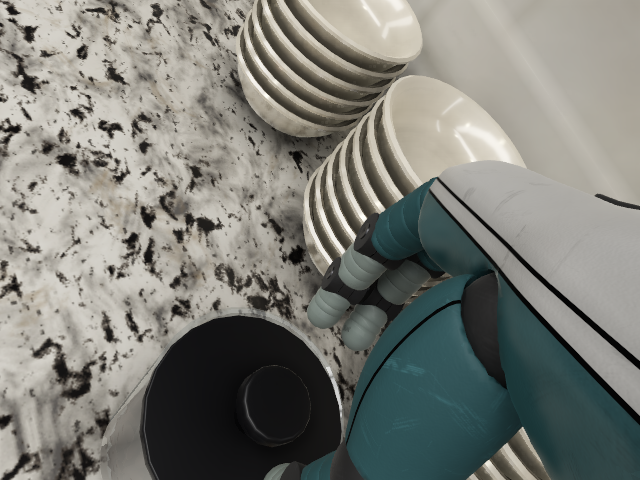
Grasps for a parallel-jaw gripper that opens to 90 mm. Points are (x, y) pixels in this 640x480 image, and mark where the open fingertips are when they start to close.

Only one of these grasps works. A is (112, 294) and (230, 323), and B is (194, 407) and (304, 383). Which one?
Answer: B

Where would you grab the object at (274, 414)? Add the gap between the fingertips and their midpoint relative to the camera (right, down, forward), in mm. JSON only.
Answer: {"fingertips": [[233, 356], [283, 473]], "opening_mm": 54, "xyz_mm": [-27, 76, 220]}

